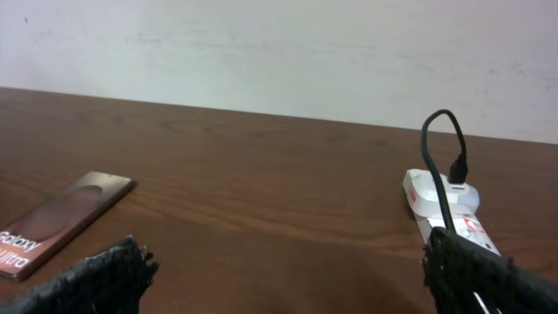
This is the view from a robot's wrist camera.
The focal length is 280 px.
[request] For the next grasp on the black plug, shift left or shift right?
Options: right | left
[reply] right
[request] Along the gripper's pointing direction, would the black plug lie beyond a 40 cm advance?
Options: No | Yes
[reply] No
